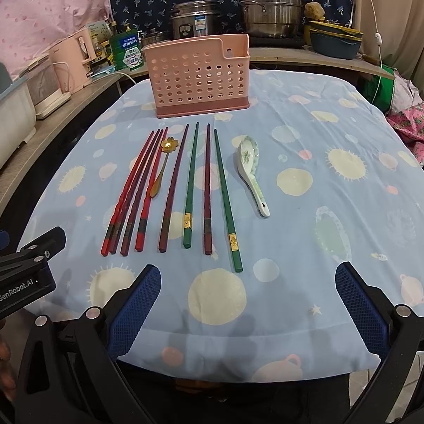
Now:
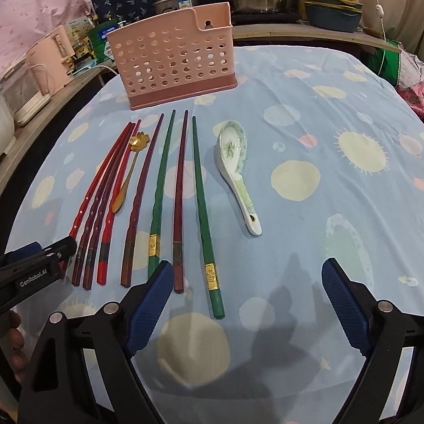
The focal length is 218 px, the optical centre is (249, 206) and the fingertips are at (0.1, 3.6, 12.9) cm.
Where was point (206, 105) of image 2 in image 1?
[224, 120]
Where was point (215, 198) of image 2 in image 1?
[235, 191]
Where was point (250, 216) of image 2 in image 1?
[262, 204]
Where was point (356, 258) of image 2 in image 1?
[338, 238]
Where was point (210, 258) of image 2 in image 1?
[233, 230]
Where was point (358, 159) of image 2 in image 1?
[343, 170]
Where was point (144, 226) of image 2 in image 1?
[178, 208]
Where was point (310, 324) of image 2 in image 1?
[305, 280]
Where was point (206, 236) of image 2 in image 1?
[229, 216]
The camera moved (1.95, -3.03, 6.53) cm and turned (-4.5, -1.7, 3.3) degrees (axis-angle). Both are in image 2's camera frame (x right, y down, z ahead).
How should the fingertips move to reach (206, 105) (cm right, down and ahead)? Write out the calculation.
Same point in image 1: (224, 120)
Lens distortion: too large to triangulate
Estimated depth ≈ 28.0 cm
Right of the camera ≈ -6.1 cm
Down from the camera ≈ -14.3 cm
Offset = (right, down, depth) - fingertips = (-6.1, -14.3, 28.0) - (0.1, 3.6, 12.9) = (-6.2, -17.9, 15.1) cm
Is that point where the fingertips would close? no
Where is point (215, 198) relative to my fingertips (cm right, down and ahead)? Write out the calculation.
Same point in image 1: (235, 191)
Lens distortion: small
Corrected for the turn = (235, 191) rotated by (4.5, 1.7, -3.3) degrees = (240, 174)
Disparity in x = 240 - 215 = 25 px
Pixels from centre = 240 - 249 = -9 px
Depth = (focal length · move right - pixels from centre · move ahead) / disparity = (218 · 1.95 - (-9) · 6.53) / 25 = (425.1 - (-58.77)) / 25 = 483.87 / 25 = 19.4 cm
Right of the camera = (x - centre x) · depth / focal length = (215 - 249) · 19.4 / 218 = -3.0 cm
Down from the camera = (y - centre y) · depth / focal length = (198 - 206) · 19.4 / 218 = -0.7 cm
Offset = (right, down, depth) - fingertips = (-3.0, -0.7, 19.4) - (0.1, 3.6, 12.9) = (-3.1, -4.3, 6.5) cm
Is that point where the fingertips would close? no
